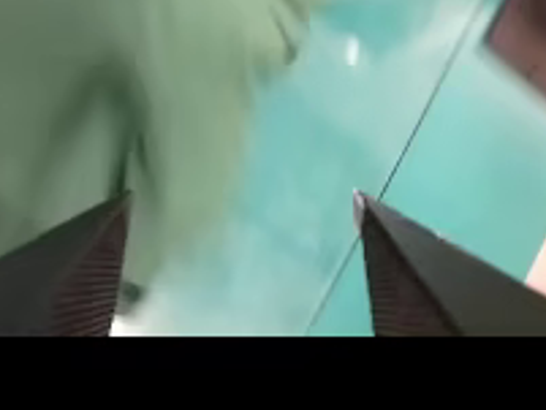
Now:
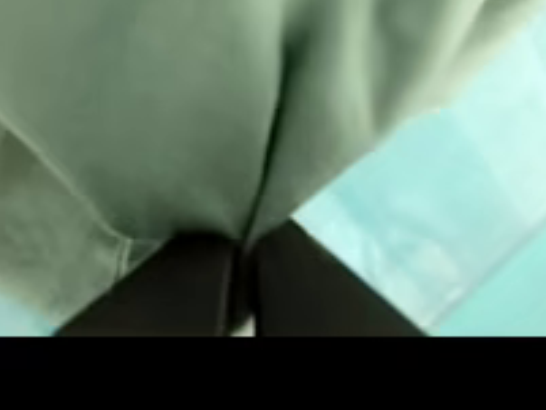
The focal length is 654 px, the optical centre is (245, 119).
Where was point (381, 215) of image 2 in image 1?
[272, 223]
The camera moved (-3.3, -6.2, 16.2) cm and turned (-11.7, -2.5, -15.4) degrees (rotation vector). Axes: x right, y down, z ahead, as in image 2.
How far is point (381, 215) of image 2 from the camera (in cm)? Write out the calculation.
In image 1: (272, 223)
Lens distortion: small
With the camera's turn undone = (272, 223) rotated by (11.7, 2.5, 15.4) degrees = (289, 97)
Shift in y = 97 - 215 = -118 px
Pixels from centre = 97 - 119 = -22 px
Depth = (focal length * move down - pixels from centre * move ahead) / shift = (654 * (-6.2) - (-22) * 16.2) / (-118) = (-4054.8 - (-356.4)) / (-118) = -3698.4 / (-118) = 31.3 cm
